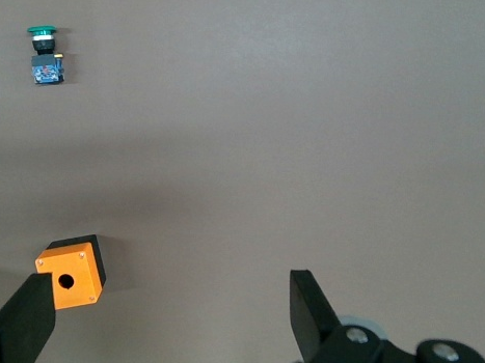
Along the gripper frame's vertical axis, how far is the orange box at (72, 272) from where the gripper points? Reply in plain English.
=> The gripper should go 180 mm down.
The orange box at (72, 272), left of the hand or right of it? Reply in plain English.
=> Pretty sure it's left.
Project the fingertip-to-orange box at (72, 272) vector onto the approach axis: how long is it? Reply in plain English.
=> 376 mm more.
